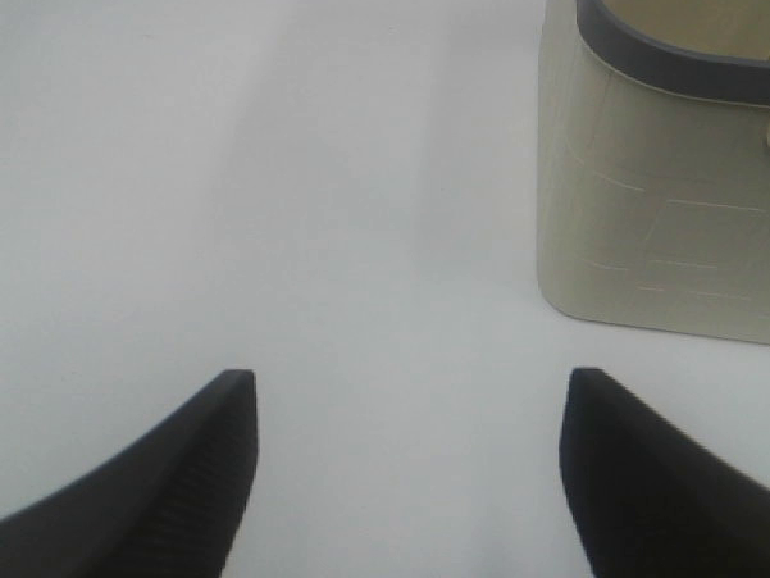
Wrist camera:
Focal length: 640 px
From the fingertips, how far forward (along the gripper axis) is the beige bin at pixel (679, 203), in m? 0.211 m
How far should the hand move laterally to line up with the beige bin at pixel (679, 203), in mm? right: 141 mm
